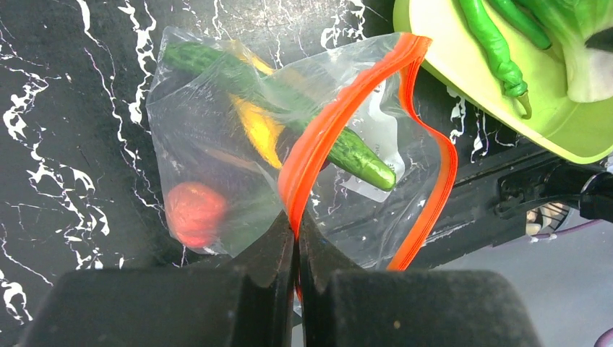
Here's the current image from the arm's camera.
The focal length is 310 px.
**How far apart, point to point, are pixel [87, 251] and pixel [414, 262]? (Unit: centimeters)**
It's about 42.6 cm.

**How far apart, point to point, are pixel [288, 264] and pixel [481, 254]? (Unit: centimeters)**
It's about 51.1 cm.

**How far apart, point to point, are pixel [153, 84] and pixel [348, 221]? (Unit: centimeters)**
It's about 28.0 cm.

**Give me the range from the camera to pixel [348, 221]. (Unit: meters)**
Its depth is about 0.416 m.

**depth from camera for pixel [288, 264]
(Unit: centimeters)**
Its depth is about 8.7 cm.

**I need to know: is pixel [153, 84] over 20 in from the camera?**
no

